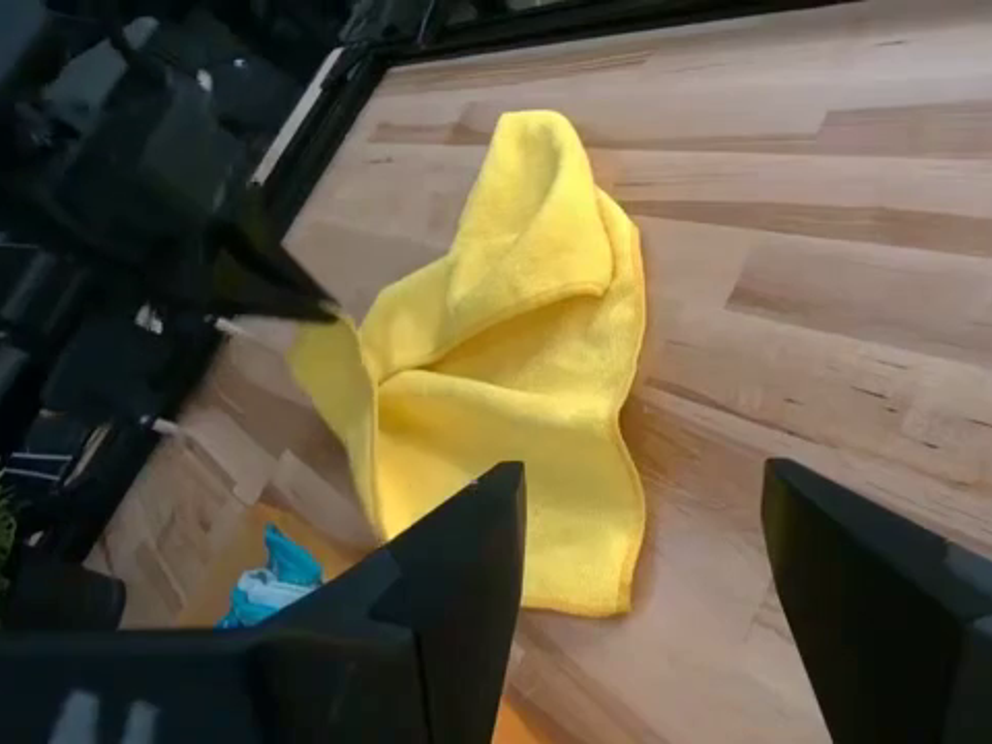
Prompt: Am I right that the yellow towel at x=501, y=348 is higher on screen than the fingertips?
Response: Yes.

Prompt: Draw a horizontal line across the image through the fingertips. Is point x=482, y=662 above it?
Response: No.

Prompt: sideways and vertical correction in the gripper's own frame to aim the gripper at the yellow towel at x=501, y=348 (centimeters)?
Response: Move 6.2 cm to the left and 6.6 cm down.

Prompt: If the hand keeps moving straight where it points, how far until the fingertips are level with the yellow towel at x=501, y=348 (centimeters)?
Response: Looks like 27.7 cm.

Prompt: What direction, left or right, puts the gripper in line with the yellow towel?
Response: Going by the photo, left.

